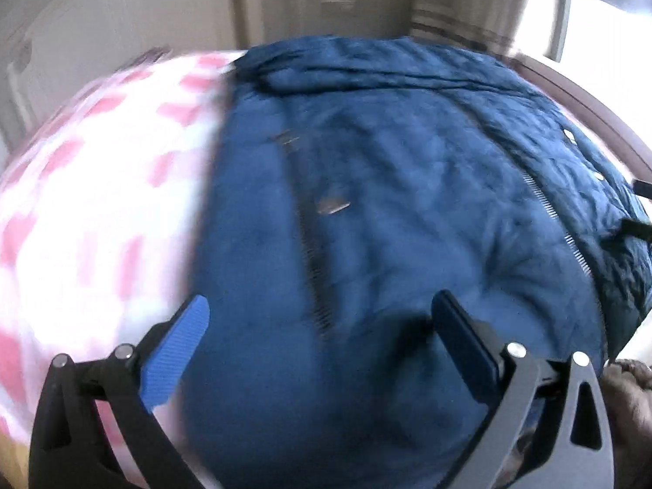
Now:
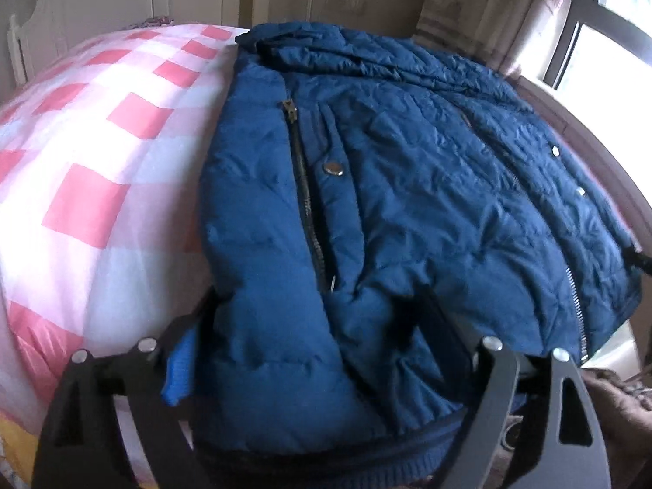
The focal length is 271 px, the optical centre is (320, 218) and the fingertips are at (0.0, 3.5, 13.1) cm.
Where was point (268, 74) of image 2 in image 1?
[263, 105]
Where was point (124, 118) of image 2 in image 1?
[126, 169]
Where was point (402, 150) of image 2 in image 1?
[402, 171]
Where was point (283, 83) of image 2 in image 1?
[279, 112]
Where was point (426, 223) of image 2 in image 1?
[430, 253]
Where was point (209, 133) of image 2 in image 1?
[210, 176]
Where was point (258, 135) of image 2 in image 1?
[256, 175]
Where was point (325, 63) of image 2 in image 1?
[320, 82]
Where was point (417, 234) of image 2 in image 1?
[421, 269]
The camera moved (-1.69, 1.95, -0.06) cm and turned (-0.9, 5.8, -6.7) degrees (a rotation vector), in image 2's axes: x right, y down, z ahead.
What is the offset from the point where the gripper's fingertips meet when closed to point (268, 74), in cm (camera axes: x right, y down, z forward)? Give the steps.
Match in image 1: (263, 105)
Lens distortion: too large to triangulate
Depth by eye ≈ 25.3 cm
Right of the camera ≈ -5.5 cm
Down from the camera ≈ -15.1 cm
From the fingertips = (right, down, depth) - fingertips = (-5.5, -15.1, 25.3) - (0.0, 3.5, 13.1) = (-5.5, -18.6, 12.2) cm
Between the fingers? no
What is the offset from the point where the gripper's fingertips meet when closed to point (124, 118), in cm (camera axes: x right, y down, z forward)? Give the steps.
Match in image 1: (126, 169)
Lens distortion: too large to triangulate
Depth by eye ≈ 18.6 cm
Right of the camera ≈ -18.0 cm
Down from the camera ≈ -9.1 cm
From the fingertips = (right, down, depth) - fingertips = (-18.0, -9.1, 18.6) - (0.0, 3.5, 13.1) = (-18.0, -12.6, 5.5) cm
Between the fingers? no
